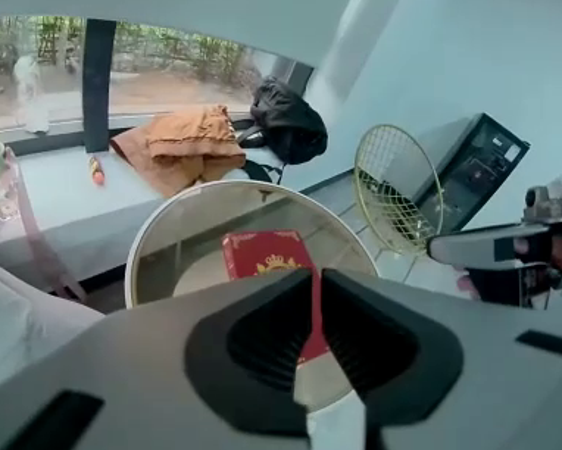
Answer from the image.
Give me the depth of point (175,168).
623 millimetres, roughly.
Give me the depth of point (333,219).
715 millimetres, roughly.
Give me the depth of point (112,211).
519 millimetres, roughly.
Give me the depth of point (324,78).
906 millimetres, roughly.
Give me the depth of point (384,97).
1203 millimetres, roughly.
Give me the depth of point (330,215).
714 millimetres, roughly.
